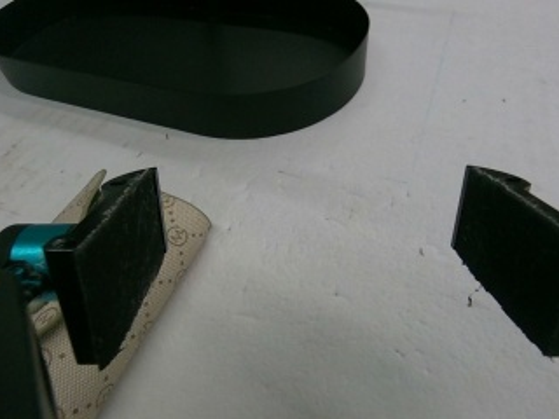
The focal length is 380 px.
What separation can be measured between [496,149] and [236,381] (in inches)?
6.74

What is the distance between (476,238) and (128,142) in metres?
0.198

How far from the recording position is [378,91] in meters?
0.239

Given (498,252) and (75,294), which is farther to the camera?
(498,252)

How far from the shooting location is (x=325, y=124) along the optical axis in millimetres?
222

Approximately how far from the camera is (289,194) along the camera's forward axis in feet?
0.620

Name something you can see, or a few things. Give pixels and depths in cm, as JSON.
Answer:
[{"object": "pouch", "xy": [179, 236], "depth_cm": 15.4}]

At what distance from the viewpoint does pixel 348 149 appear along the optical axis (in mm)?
207

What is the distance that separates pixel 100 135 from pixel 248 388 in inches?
7.06

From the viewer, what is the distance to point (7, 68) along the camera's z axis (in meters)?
0.260

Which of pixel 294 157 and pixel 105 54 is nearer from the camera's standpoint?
pixel 294 157

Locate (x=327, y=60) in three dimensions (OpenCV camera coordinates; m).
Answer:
(0.034, -0.106, 0.269)

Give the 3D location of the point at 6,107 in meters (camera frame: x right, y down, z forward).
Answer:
(-0.193, -0.072, 0.265)

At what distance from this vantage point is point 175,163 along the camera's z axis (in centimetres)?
21.1

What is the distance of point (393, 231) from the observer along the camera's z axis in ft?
0.557

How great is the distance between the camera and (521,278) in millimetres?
81

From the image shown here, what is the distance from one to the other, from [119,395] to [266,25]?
28.0 centimetres

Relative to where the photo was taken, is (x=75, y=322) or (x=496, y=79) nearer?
(x=75, y=322)
